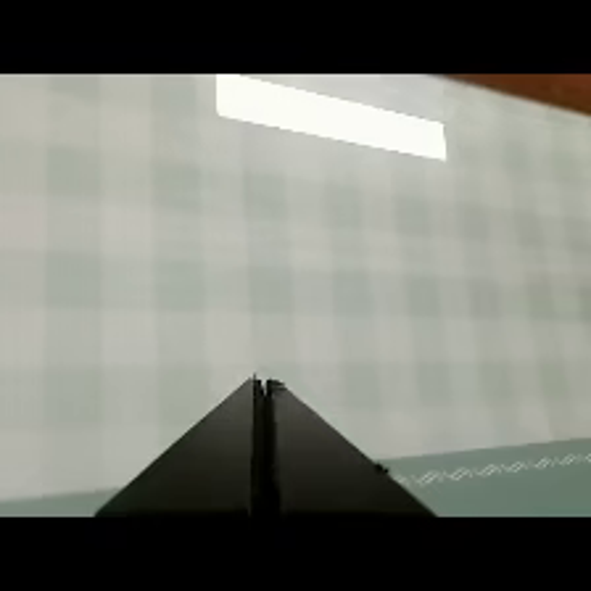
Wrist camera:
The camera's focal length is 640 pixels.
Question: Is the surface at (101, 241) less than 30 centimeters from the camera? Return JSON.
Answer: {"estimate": false}

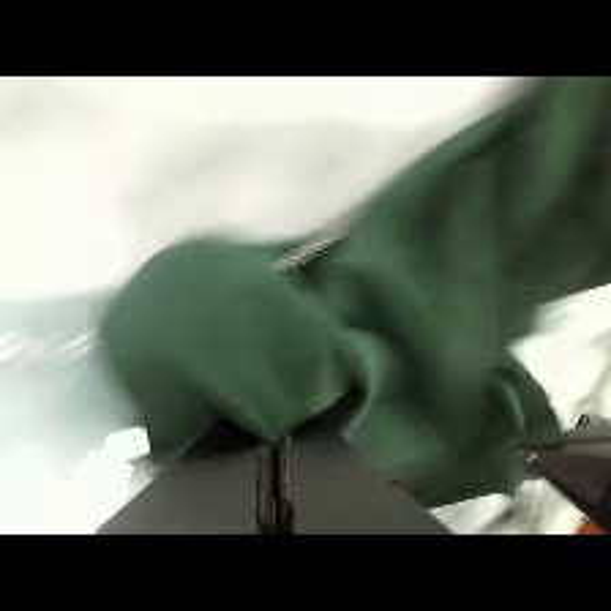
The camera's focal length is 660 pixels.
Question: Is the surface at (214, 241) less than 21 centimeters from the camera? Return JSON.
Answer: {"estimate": false}

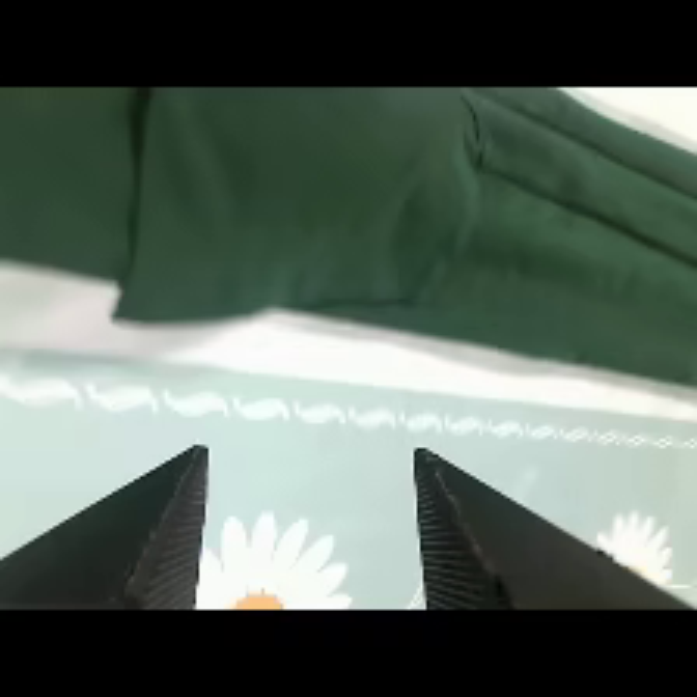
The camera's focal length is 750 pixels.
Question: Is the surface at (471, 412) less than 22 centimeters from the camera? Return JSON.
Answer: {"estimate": false}

